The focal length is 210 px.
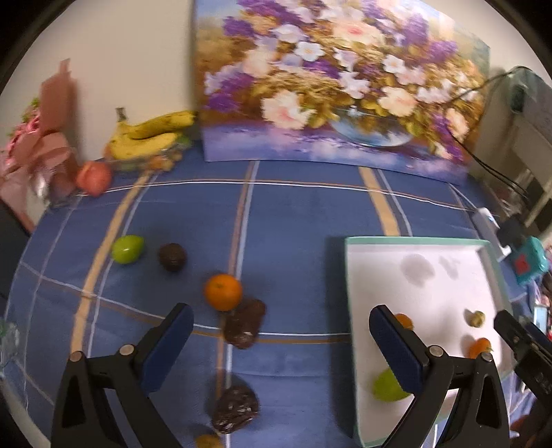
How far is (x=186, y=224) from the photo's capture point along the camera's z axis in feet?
0.92

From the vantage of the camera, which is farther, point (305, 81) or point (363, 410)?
point (305, 81)

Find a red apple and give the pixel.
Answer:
(94, 178)

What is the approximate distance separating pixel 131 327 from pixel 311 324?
213 millimetres

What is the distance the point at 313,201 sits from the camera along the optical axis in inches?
12.06

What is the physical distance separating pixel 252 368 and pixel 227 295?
0.08m

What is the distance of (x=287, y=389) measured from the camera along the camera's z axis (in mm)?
170

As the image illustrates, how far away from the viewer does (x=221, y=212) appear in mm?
293

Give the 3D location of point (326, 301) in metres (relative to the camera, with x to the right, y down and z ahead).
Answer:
(0.052, 0.066, 0.224)

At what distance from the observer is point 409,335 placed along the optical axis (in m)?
0.07

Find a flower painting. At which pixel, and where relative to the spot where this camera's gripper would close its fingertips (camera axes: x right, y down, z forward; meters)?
(338, 86), offset (0.098, -0.290, 0.138)

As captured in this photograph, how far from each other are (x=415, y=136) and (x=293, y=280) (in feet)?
1.17

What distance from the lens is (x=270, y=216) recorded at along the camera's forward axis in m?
0.29

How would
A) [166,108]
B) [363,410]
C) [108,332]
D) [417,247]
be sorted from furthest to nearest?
[166,108]
[417,247]
[108,332]
[363,410]

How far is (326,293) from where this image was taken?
0.751 ft

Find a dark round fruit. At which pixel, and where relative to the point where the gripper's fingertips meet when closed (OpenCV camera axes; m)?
[171,257], offset (-0.126, -0.017, 0.096)

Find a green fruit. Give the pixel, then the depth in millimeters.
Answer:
[128,249], 228 millimeters

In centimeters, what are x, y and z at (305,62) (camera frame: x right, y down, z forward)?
(4.2, -28.4, 24.4)

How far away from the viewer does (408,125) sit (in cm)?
29.8

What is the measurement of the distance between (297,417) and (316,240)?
0.21 metres

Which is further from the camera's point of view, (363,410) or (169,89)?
(169,89)
